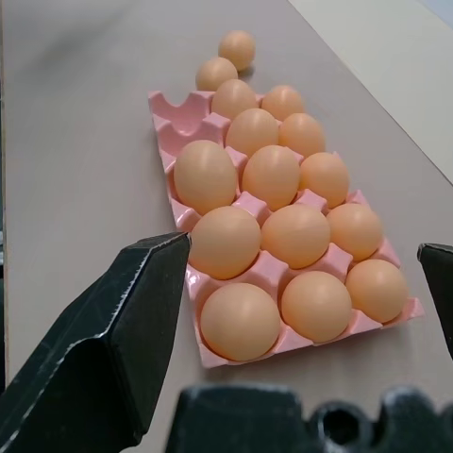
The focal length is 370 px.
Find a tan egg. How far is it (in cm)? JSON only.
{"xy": [239, 315], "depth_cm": 17.8}
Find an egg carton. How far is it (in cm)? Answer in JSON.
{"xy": [192, 126], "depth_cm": 31.2}
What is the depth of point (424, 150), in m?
0.402
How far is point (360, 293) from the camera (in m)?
0.212
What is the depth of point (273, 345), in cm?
18.4
